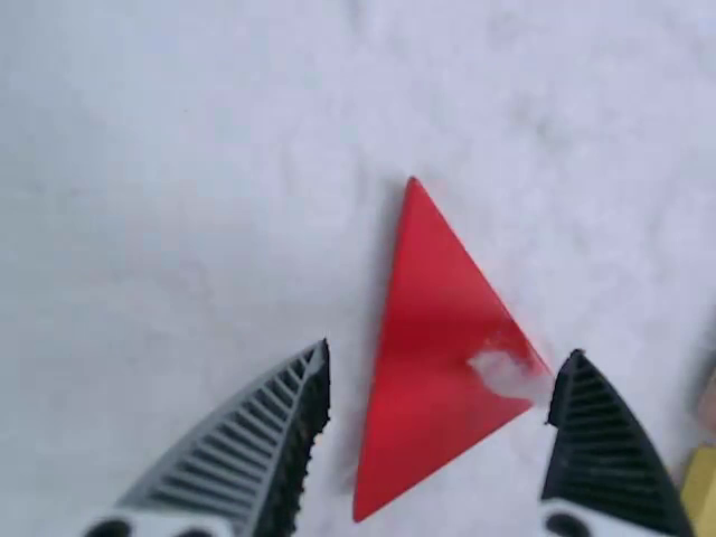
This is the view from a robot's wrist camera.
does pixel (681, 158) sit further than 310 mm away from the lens nope
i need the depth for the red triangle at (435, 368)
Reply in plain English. The camera is 133 mm from the red triangle at (435, 368).
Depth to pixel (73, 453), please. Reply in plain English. About 145 mm.
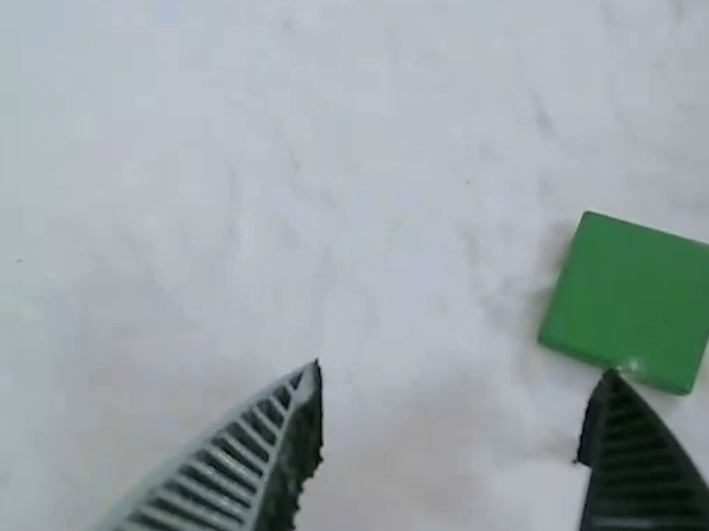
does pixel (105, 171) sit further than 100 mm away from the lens yep
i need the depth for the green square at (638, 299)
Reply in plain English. The camera is 148 mm from the green square at (638, 299).
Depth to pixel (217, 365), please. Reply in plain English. About 182 mm.
